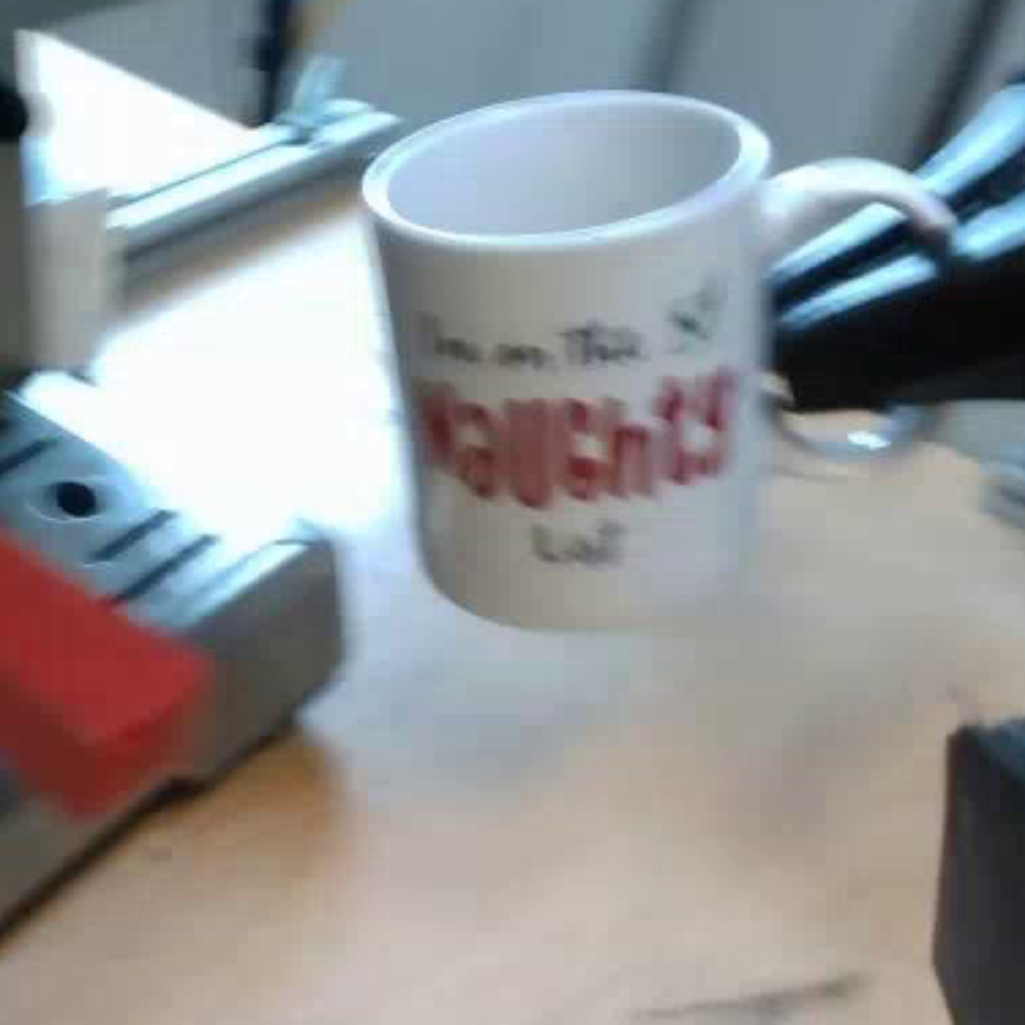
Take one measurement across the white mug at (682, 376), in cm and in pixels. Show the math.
True size: about 11.3 cm
Edges: (639, 95), (717, 598)
Size in the image = sqrt((717 - 639)^2 + (598 - 95)^2) = 509 px
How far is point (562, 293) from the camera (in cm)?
31.6
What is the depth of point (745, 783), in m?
0.490
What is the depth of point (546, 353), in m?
0.325
